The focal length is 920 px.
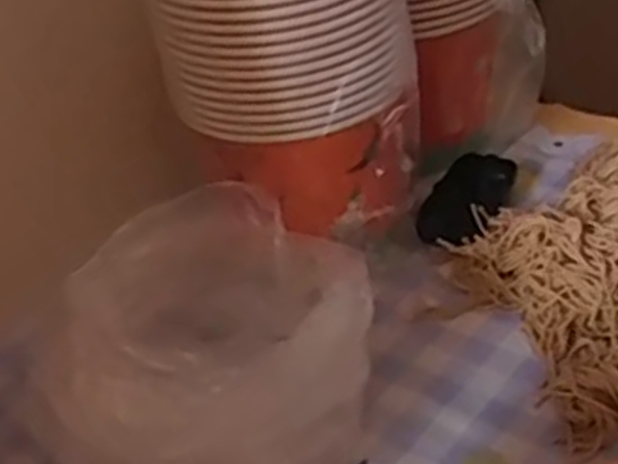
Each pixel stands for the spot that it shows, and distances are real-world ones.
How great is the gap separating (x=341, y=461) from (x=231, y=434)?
0.085 metres

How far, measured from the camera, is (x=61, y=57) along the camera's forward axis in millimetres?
700

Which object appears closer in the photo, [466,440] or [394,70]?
[466,440]

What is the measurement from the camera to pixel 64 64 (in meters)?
0.703

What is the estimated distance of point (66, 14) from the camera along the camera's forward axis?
67.8cm

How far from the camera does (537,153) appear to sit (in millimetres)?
812

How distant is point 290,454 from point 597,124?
502 millimetres

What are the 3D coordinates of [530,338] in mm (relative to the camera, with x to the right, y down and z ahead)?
(147, 70, 605)

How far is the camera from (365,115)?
605 millimetres

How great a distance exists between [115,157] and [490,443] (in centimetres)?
37.0

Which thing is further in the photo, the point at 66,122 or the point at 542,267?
the point at 66,122

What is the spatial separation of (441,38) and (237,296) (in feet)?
0.935

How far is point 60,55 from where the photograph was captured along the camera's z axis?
70.0 cm

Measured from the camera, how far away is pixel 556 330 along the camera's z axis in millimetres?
594

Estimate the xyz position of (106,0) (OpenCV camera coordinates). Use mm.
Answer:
(-142, -162, 659)

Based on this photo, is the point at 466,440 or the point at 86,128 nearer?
the point at 466,440

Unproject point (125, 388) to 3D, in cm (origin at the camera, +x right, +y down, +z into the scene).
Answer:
(-9.2, 7.9, 47.2)

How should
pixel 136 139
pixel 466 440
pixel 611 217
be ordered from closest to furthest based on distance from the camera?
1. pixel 466 440
2. pixel 611 217
3. pixel 136 139

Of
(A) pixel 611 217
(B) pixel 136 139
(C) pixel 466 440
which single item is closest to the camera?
(C) pixel 466 440

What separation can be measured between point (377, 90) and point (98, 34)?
215 mm

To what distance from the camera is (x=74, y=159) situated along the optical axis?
0.745m

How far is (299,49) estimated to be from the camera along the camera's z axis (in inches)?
22.37

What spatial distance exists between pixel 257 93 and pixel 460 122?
25.0cm
